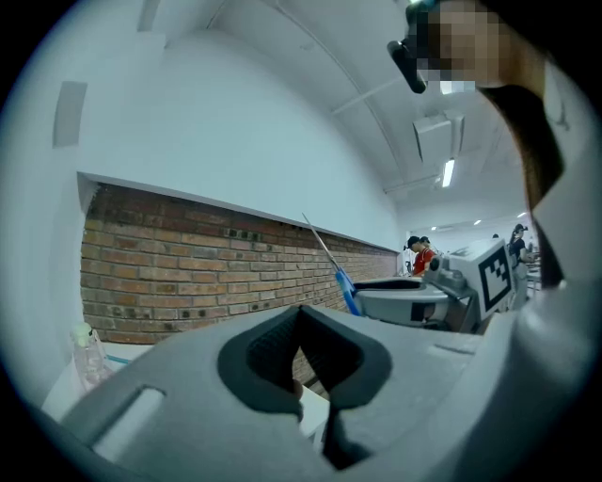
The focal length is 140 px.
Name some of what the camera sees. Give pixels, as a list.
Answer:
- scissors (336,266)

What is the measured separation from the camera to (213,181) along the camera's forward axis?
0.538 meters

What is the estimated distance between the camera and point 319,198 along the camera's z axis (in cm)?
108.2

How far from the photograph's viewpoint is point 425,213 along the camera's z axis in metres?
3.391

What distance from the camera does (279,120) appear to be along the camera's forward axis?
2.804 feet

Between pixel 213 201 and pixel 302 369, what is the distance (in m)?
1.377

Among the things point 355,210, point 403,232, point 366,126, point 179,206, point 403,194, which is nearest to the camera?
point 179,206

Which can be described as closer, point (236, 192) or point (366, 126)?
point (236, 192)

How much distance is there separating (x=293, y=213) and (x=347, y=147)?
1553 millimetres

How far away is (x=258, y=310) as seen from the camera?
2.548ft

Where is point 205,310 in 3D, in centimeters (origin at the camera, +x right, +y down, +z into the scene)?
(-46.5, 34.7, 57.7)

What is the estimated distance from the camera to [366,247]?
209.5 centimetres

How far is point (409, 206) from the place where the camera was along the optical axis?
3.714m

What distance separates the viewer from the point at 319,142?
119.6 centimetres

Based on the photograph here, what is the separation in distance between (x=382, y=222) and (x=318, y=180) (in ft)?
6.618

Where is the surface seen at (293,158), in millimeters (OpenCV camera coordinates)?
(-47, -566, 918)

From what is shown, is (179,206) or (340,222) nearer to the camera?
(179,206)

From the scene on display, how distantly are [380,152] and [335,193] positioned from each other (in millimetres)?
2038
